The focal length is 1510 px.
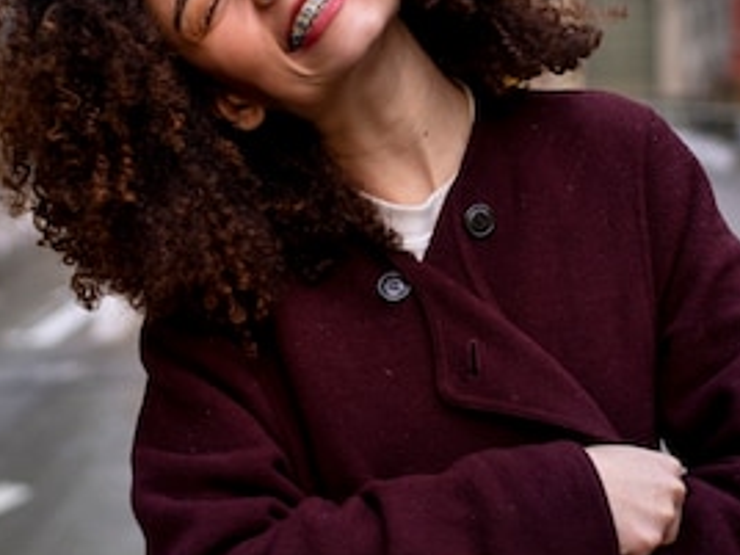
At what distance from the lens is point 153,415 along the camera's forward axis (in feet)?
5.38

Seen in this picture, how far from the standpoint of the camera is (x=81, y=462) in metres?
7.14

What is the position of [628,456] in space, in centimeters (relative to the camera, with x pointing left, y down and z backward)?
(-27, 19, -158)

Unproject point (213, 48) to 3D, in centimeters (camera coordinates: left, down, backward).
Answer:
(17, -25, -166)

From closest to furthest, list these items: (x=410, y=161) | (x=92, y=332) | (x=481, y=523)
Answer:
(x=481, y=523)
(x=410, y=161)
(x=92, y=332)

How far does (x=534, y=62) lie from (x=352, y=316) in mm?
435

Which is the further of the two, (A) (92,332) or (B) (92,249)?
(A) (92,332)

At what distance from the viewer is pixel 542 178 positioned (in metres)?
1.76

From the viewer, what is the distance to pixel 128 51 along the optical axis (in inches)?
65.6

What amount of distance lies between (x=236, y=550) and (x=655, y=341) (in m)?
0.56

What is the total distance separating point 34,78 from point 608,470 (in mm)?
769

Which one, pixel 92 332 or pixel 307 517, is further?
pixel 92 332

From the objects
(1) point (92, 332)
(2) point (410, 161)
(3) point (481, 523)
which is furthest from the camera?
(1) point (92, 332)

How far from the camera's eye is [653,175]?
1.79 meters

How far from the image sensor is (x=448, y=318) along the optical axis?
1632mm

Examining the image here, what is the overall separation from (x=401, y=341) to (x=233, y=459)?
0.22 metres

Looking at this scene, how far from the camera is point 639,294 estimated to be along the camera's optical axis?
1724 mm

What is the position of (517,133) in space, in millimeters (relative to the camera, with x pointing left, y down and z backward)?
(-177, -172, -1802)

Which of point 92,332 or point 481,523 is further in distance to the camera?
point 92,332

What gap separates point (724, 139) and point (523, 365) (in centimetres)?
4044

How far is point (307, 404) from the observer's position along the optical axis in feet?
5.38

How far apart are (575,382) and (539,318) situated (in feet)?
0.27

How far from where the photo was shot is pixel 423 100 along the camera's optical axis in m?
1.79
